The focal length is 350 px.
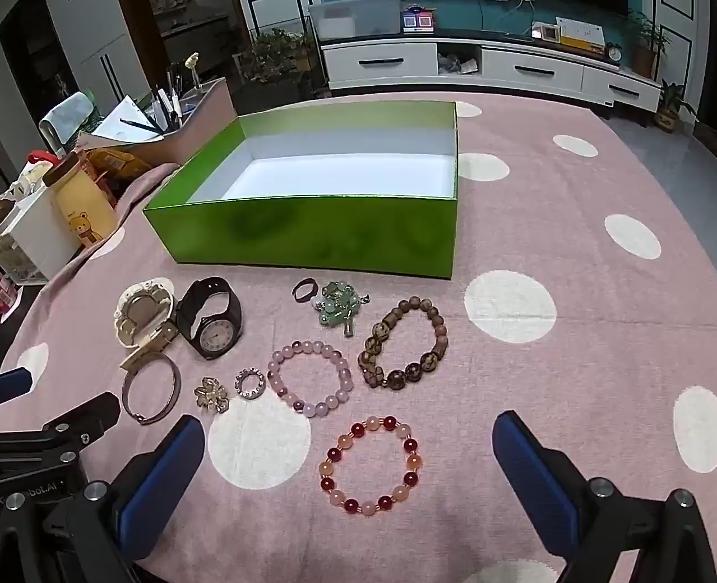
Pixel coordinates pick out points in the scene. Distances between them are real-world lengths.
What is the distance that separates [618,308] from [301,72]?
6.431 feet

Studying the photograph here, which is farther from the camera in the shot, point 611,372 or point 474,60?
point 474,60

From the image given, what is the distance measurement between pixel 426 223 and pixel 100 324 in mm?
330

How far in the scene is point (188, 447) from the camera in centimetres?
9.1

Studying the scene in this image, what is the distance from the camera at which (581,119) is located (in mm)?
456

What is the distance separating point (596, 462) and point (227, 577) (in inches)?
9.06

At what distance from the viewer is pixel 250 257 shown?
0.955ft

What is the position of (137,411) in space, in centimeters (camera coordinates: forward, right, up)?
(21.7, -17.3, -9.1)

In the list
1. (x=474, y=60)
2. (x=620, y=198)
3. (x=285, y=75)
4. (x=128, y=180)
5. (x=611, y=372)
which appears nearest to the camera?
(x=611, y=372)

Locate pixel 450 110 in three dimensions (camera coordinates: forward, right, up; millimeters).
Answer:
(335, 102, 201)

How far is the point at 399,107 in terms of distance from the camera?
1.139ft

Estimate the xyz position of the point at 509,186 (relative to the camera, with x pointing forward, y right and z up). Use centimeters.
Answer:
(33.4, 16.1, 11.4)

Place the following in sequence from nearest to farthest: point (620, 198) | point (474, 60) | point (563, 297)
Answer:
point (563, 297) < point (620, 198) < point (474, 60)

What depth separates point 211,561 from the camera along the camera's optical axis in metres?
0.143

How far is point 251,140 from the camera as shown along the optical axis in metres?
0.416

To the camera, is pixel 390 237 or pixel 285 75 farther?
pixel 285 75

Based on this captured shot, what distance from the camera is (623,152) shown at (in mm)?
382

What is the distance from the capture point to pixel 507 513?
147mm

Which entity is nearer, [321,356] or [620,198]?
[321,356]

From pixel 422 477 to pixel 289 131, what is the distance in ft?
1.315

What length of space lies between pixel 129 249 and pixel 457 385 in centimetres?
40.1

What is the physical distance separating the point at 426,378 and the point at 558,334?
0.102 m

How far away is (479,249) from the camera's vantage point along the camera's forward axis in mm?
277
